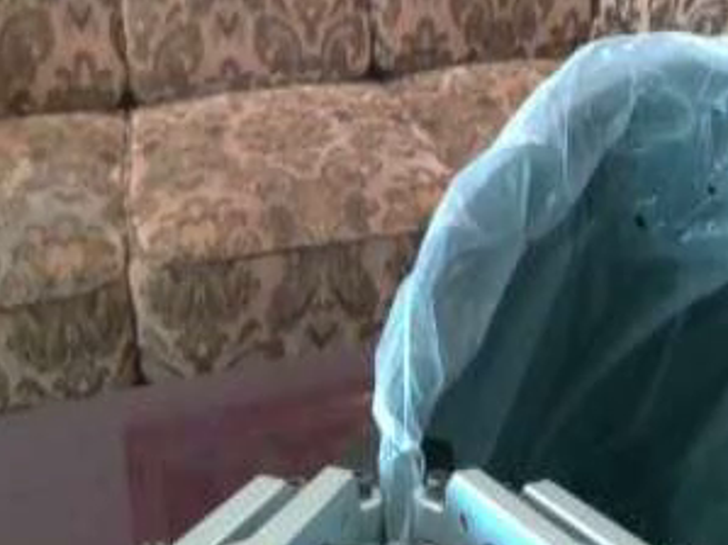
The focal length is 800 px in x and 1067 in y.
How far does the camera sit from the spot at (57, 254) (cm)? Answer in a sentence. The spot at (57, 254) has a depth from the camera of 115.1 cm.
Find the depth of the spot at (30, 541). Answer in cm. Answer in a sentence. The spot at (30, 541) appears at a camera distance of 67.3 cm.
what depth is the spot at (580, 259) at
Answer in cm. Answer in a sentence. In camera coordinates, the spot at (580, 259) has a depth of 28.0 cm.
Depth of the spot at (295, 18) from the viewer (cm)? Answer in a sentence. From the viewpoint of this photo, the spot at (295, 18) is 169.1 cm away.
